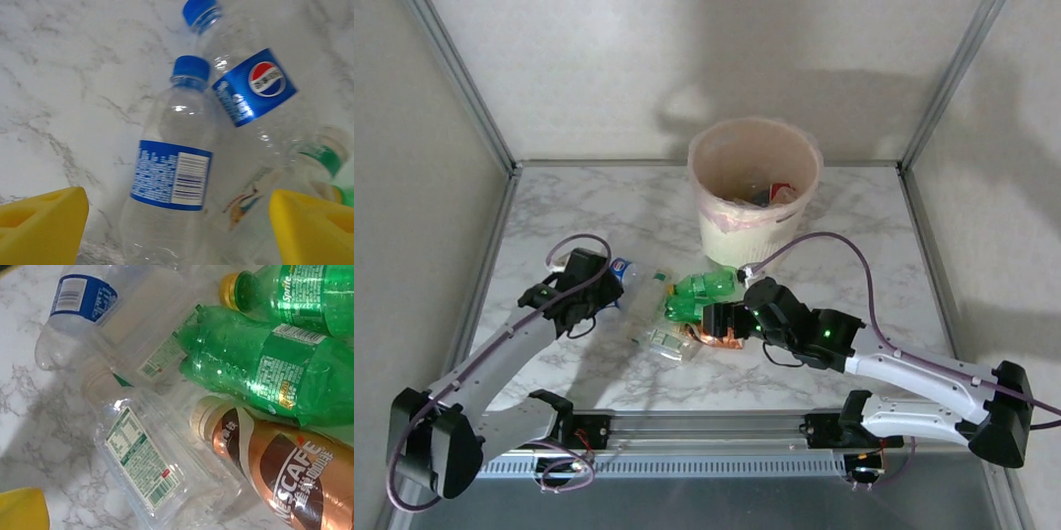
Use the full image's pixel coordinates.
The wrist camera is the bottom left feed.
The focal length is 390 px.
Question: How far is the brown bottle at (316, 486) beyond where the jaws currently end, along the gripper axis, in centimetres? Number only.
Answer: 8.6

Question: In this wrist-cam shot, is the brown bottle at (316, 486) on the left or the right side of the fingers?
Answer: right

